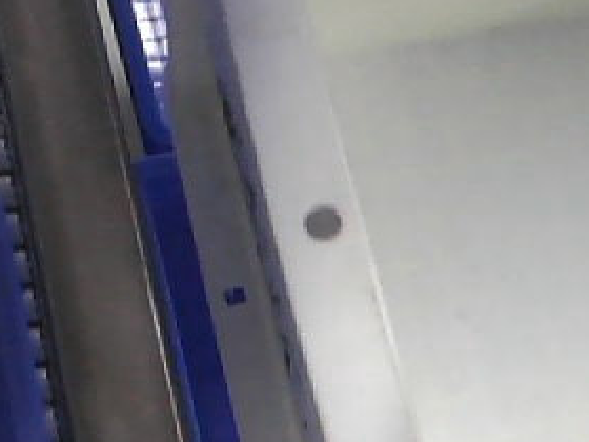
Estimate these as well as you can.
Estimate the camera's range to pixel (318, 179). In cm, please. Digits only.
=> 17.0
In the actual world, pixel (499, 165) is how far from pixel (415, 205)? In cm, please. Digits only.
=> 4.0
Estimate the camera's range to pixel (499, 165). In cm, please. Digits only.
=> 40.9
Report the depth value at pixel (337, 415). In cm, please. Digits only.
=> 15.6
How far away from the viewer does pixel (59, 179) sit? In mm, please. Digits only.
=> 386
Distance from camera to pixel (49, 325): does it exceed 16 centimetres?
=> yep
